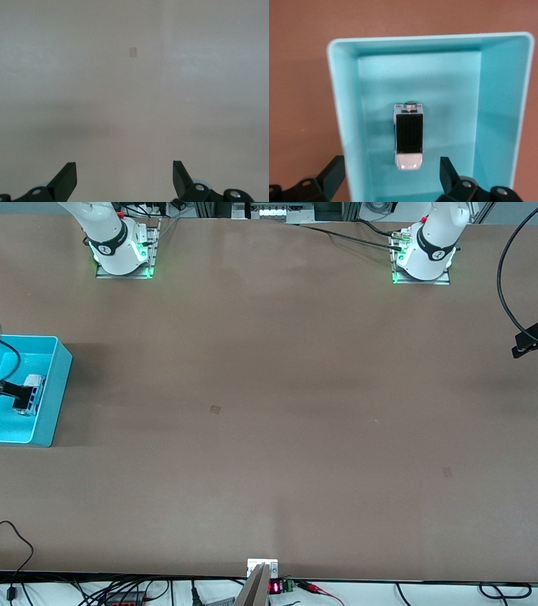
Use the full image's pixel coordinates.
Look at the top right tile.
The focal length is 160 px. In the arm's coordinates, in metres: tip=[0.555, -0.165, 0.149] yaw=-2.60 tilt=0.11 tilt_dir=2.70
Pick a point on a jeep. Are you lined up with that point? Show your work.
Jeep: pixel (409, 136)
Spot straight below the gripper: (393, 122)
Gap right in the image ≈ 0.026 m
Gap up in the image ≈ -0.019 m
Image right, in the arm's axes = (cos(yaw), sin(yaw)) = (cos(-2.60), sin(-2.60)) = (-0.857, -0.516)
Image up, in the arm's axes = (-sin(yaw), cos(yaw)) = (0.516, -0.857)
Move = gap right × image right + gap up × image up = 0.026 × (-0.857, -0.516) + (-0.019) × (0.516, -0.857) = (-0.032, 0.003) m
New position = tip + move = (0.555, -0.165) + (-0.032, 0.003) = (0.523, -0.162) m
Distance to move = √((-0.032)² + 0.003²) = 0.032 m
Lined up (within 0.02 m)? 0.032 ≥ 0.02, so no
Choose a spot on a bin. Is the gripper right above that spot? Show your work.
Bin: pixel (425, 39)
Spot straight below the gripper: (393, 122)
Gap right in the image ≈ 0.039 m
Gap up in the image ≈ 0.123 m
Image right, in the arm's axes = (cos(yaw), sin(yaw)) = (cos(-2.60), sin(-2.60)) = (-0.857, -0.516)
Image up, in the arm's axes = (-sin(yaw), cos(yaw)) = (0.516, -0.857)
Move = gap right × image right + gap up × image up = 0.039 × (-0.857, -0.516) + 0.123 × (0.516, -0.857) = (0.030, -0.126) m
New position = tip + move = (0.555, -0.165) + (0.030, -0.126) = (0.585, -0.291) m
Distance to move = √(0.030² + (-0.126)²) = 0.130 m
Lined up (within 0.02 m)? 0.130 ≥ 0.02, so no
